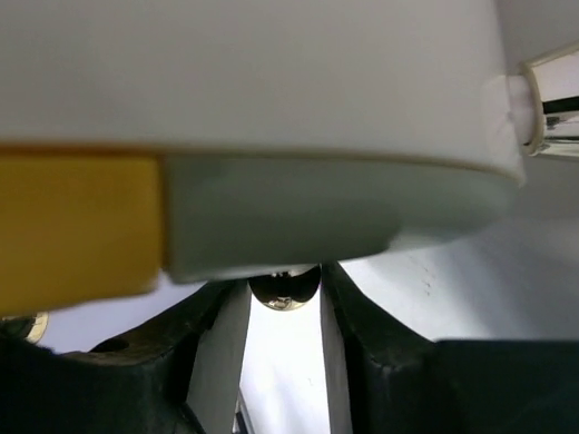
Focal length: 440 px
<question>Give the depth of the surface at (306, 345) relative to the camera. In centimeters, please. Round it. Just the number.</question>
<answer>32</answer>
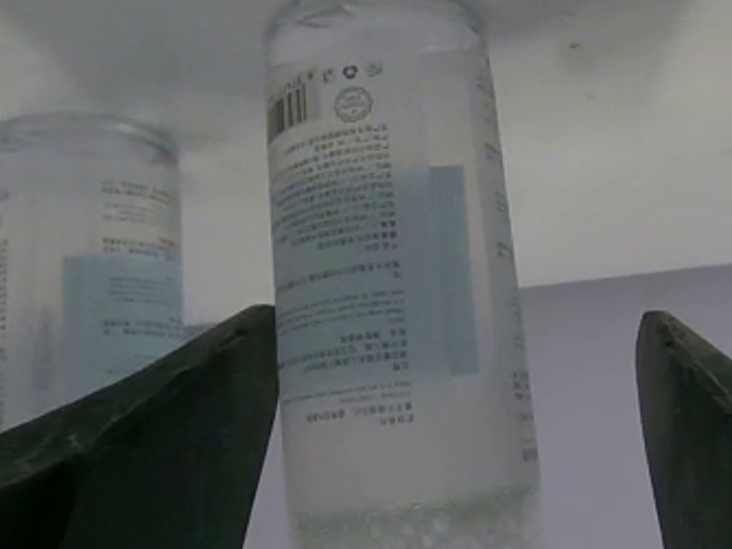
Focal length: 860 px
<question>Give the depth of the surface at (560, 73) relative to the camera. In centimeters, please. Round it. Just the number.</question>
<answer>18</answer>
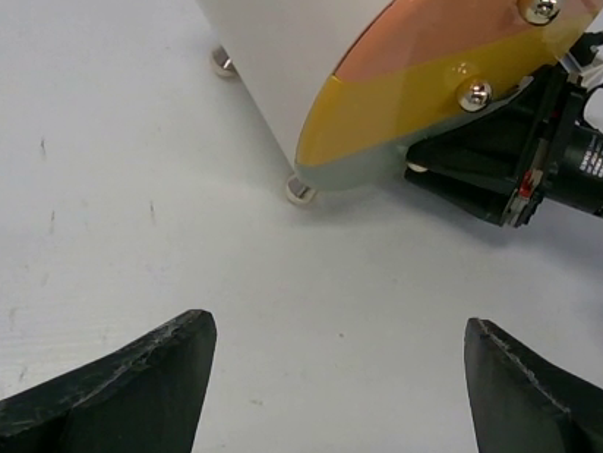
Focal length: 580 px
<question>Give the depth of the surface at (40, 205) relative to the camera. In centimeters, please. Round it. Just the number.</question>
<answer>40</answer>
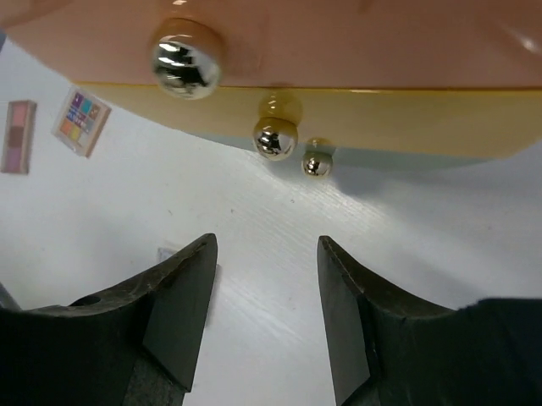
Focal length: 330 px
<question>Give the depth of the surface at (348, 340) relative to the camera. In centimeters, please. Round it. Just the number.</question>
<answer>9</answer>
